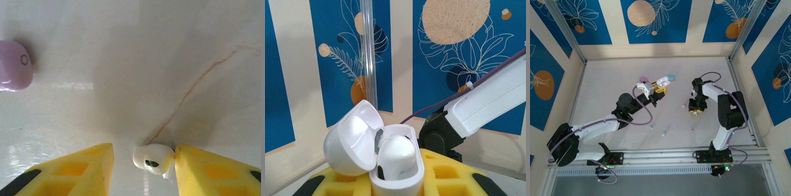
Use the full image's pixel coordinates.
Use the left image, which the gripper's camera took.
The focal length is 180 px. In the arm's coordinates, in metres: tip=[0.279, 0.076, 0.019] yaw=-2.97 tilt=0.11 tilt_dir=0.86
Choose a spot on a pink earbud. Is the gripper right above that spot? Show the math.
Pink earbud: at (13, 66)
Spot straight below the gripper: (144, 145)
Gap right in the image ≈ -0.052 m
Gap up in the image ≈ 0.049 m
Image right, in the arm's axes = (cos(yaw), sin(yaw)) = (cos(-2.97), sin(-2.97)) = (-0.985, -0.171)
Image up, in the arm's axes = (-sin(yaw), cos(yaw)) = (0.171, -0.985)
Move = gap right * image right + gap up * image up = -0.052 * (-0.985, -0.171) + 0.049 * (0.171, -0.985) = (0.060, -0.039) m
New position = tip + move = (0.279, 0.076) + (0.060, -0.039) = (0.339, 0.037) m
Length of the move = sqrt(0.060^2 + (-0.039)^2) = 0.072 m
Lined up (within 0.02 m)? 0.072 >= 0.02, so no
